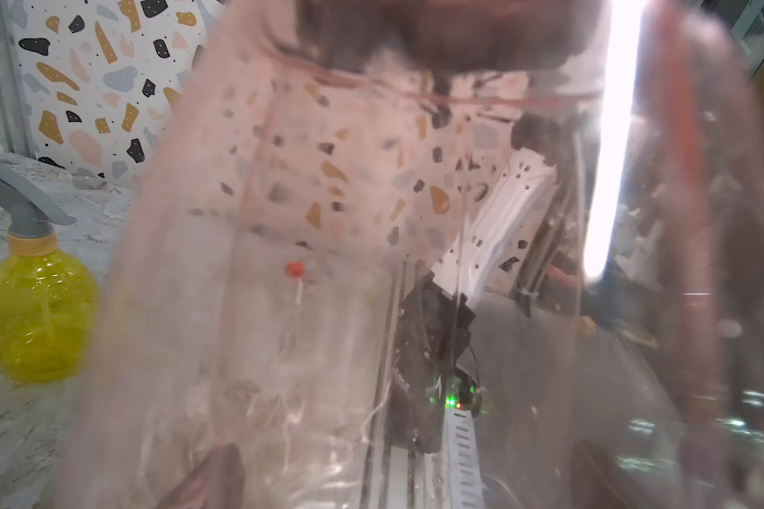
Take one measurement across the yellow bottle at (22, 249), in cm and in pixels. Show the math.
Real size ≈ 19.3 cm
Endpoints: (0, 164), (57, 379)
Size in the image = √((57 − 0)² + (379 − 164)²) = 222 px
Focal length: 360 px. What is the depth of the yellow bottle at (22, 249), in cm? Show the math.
Distance from the camera = focal length × real size / size in the image = 360 × 19.3 / 222 = 31.3 cm
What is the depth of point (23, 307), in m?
0.319
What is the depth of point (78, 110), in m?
0.643
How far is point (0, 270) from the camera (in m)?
0.312
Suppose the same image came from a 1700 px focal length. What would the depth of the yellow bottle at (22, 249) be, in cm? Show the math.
Distance from the camera = focal length × real size / size in the image = 1700 × 19.3 / 222 = 147.8 cm
